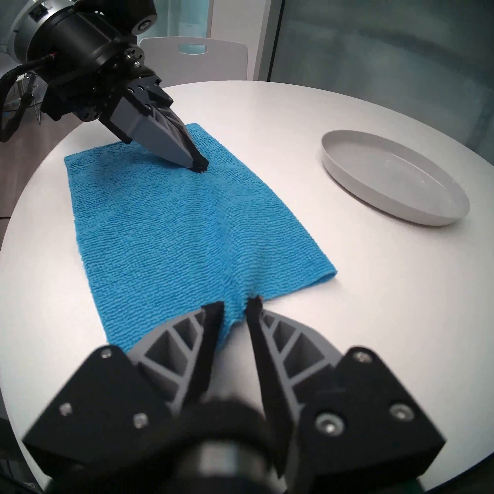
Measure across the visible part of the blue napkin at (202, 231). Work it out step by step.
True span ≈ 14.6 cm
Edges: (84, 266), (286, 207)
Apparent span = √((286 - 84)² + (266 - 207)²) = 210 px
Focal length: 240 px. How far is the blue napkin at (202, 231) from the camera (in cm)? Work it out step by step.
Distance = focal length × true span / apparent span = 240 × 14.6 / 210 = 16.7 cm
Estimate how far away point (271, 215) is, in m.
0.181
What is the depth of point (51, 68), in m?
0.141
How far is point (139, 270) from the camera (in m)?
0.138
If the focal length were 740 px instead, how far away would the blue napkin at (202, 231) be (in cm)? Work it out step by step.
Distance = focal length × true span / apparent span = 740 × 14.6 / 210 = 51.4 cm
